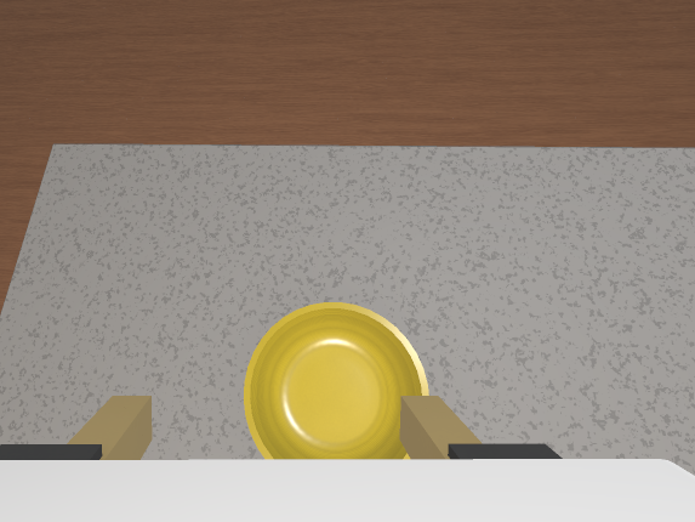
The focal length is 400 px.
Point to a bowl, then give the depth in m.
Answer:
(330, 385), 0.194 m

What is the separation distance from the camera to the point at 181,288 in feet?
0.68

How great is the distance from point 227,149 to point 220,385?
138mm

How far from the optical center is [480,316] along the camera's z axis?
21.3 cm

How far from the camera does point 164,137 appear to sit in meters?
1.12

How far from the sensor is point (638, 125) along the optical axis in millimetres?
1203

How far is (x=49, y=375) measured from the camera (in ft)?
0.62

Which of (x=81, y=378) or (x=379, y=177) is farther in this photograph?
(x=379, y=177)

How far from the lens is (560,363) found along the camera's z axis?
0.21 meters

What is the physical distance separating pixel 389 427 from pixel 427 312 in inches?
2.32

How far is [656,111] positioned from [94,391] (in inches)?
58.21

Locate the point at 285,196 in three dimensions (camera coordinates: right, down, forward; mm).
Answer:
(-37, -38, 229)

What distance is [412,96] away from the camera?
3.960 feet

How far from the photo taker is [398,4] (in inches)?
52.19

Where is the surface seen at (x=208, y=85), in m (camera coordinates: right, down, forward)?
(-0.434, -0.545, 1.191)

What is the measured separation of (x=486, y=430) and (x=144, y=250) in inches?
7.70
